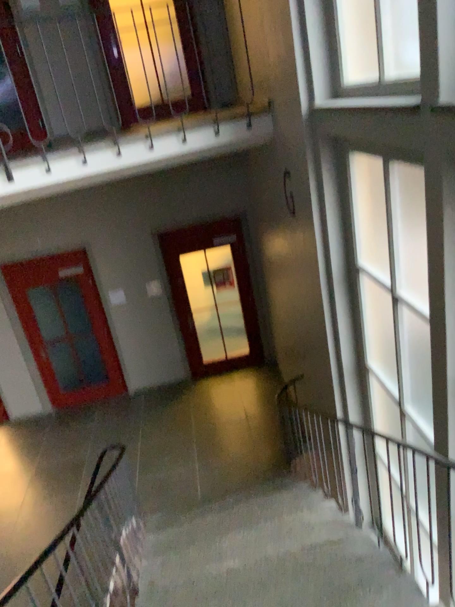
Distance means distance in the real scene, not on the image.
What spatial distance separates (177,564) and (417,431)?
6.15 feet

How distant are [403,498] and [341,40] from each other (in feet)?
9.54

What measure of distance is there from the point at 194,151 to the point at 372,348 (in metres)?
2.24

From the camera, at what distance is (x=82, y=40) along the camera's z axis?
3770 millimetres

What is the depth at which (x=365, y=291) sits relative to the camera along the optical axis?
3.94m

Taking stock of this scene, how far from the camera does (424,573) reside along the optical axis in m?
2.57

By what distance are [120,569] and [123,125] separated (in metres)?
3.19

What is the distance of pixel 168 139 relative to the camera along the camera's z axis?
4.28 meters

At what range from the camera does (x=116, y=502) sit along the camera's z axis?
3.87m

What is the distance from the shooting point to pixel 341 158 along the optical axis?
346 centimetres

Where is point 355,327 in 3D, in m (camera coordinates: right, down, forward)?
(1.01, 0.24, 3.95)

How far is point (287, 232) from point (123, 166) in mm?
1537

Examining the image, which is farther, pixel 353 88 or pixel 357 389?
pixel 357 389

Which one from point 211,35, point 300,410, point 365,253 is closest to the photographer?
point 365,253

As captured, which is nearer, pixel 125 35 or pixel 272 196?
pixel 125 35

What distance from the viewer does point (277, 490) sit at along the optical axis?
4551mm

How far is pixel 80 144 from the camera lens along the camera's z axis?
3.99 meters

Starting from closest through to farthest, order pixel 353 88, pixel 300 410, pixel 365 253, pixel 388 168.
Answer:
pixel 388 168 < pixel 353 88 < pixel 365 253 < pixel 300 410

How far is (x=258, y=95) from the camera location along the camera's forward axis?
434 centimetres

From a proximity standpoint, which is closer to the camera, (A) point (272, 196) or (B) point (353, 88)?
(B) point (353, 88)

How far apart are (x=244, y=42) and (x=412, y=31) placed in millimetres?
2013

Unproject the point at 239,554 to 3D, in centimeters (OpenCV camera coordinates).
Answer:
(9, 178, 349)

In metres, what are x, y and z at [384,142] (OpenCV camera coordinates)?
(0.77, -0.75, 2.46)
